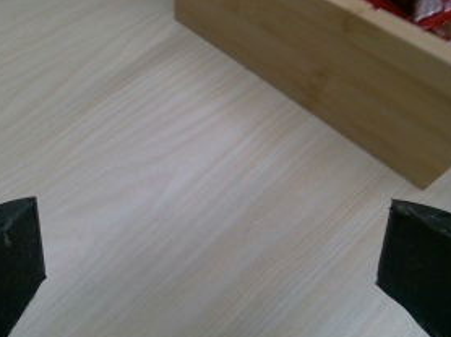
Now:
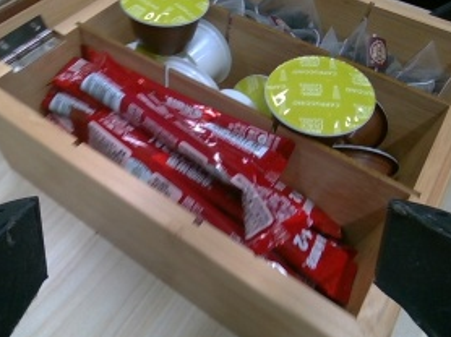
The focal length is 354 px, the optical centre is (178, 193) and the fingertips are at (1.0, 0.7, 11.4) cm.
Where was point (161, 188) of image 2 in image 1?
out of view
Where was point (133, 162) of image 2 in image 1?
out of view
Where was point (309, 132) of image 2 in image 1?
out of view
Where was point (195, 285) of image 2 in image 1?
[344, 90]
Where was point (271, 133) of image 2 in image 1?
out of view
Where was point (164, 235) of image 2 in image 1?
[340, 21]
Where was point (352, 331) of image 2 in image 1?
out of view
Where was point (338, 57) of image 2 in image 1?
out of view
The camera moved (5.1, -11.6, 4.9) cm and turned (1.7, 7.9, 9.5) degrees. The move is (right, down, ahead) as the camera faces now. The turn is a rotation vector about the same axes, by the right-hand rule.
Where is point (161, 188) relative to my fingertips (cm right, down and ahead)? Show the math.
In image 1: out of view, so can't triangulate
Depth ~ 15.9 cm
Right of the camera = (x - centre x) * depth / focal length = (161 - 178) * 15.9 / 354 = -0.8 cm
Down from the camera = (y - centre y) * depth / focal length = (188 - 193) * 15.9 / 354 = -0.2 cm
Offset = (right, down, depth) - fingertips = (-0.8, -0.2, 15.9) - (1.0, 0.7, 11.4) = (-1.8, -0.9, 4.5) cm
Between the fingers? no
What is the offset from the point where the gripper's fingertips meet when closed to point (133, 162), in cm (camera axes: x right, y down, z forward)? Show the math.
In image 1: out of view, so can't triangulate
Depth ~ 16.2 cm
Right of the camera = (x - centre x) * depth / focal length = (133 - 178) * 16.2 / 354 = -2.1 cm
Down from the camera = (y - centre y) * depth / focal length = (162 - 193) * 16.2 / 354 = -1.4 cm
Offset = (right, down, depth) - fingertips = (-2.1, -1.4, 16.2) - (1.0, 0.7, 11.4) = (-3.1, -2.1, 4.8) cm
Between the fingers? no
